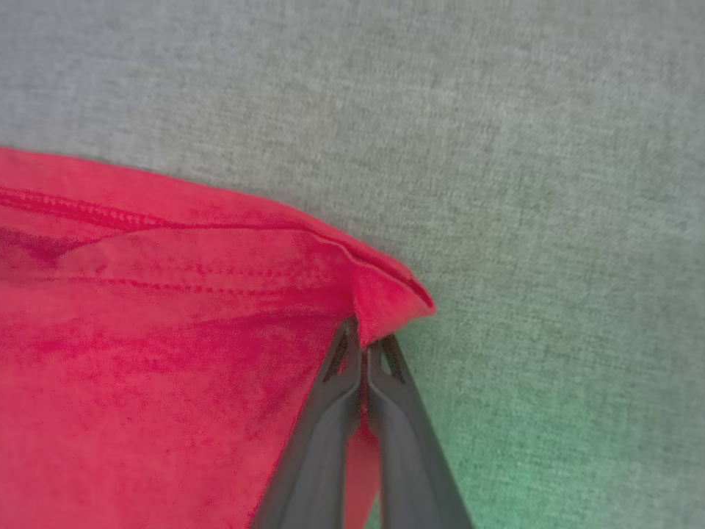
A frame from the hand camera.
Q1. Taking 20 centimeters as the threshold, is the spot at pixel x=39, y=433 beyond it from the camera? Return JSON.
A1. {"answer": false}

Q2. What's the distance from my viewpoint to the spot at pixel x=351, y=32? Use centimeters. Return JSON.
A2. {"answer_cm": 10.3}

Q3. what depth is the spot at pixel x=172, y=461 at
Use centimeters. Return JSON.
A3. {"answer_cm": 10.3}

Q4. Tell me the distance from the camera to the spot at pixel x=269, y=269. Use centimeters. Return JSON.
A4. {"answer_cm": 10.1}

